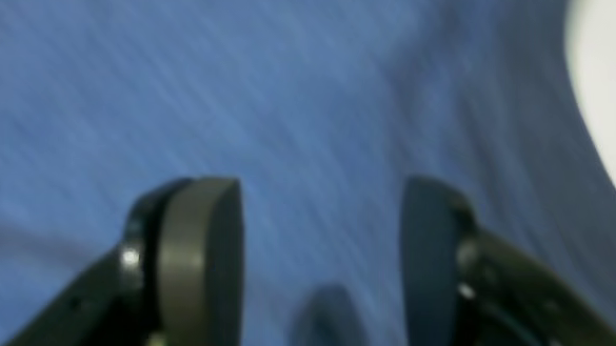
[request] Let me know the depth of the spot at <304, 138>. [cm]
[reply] Looks like 20.5 cm.
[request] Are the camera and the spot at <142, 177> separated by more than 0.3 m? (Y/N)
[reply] N
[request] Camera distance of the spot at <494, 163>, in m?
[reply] Close to 0.189 m.
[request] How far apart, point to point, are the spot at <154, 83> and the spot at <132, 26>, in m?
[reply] 0.025 m
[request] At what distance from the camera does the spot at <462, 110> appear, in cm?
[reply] 19.6 cm or so.
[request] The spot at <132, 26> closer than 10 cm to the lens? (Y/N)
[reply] N
